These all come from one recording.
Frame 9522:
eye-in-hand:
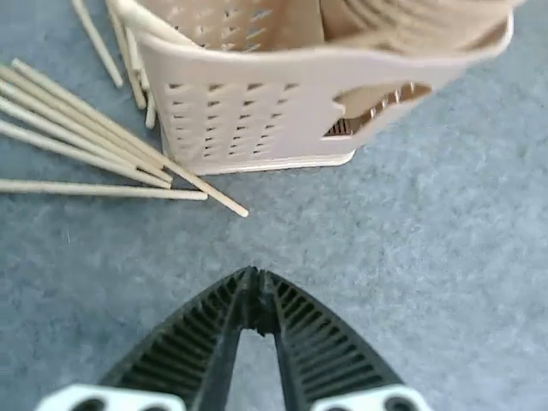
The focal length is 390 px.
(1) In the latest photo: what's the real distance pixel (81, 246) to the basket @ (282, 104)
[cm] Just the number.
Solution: 16.5
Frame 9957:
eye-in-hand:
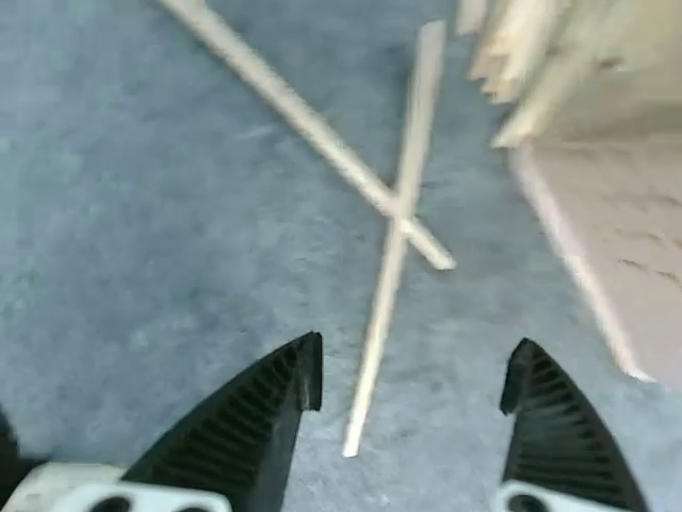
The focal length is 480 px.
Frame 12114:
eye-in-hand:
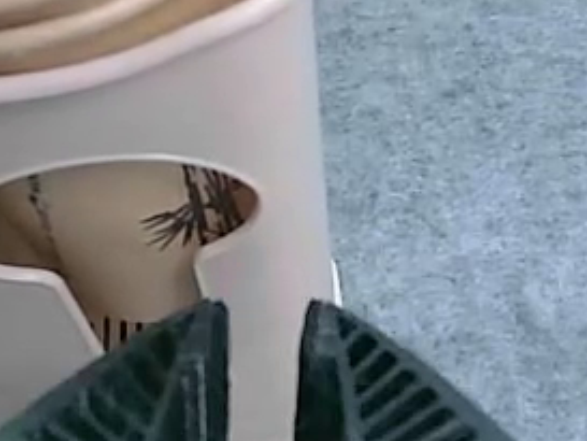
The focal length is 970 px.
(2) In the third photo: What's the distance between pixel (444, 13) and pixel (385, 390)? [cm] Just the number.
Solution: 26.7
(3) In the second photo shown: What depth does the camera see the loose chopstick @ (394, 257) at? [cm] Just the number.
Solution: 21.5
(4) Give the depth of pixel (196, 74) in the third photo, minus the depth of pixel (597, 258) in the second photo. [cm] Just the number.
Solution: -7.8
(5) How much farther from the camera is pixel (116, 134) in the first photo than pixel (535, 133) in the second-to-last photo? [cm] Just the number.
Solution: 6.1
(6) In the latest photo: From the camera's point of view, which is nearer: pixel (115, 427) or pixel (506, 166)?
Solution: pixel (115, 427)
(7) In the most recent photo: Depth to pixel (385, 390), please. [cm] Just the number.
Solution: 11.3
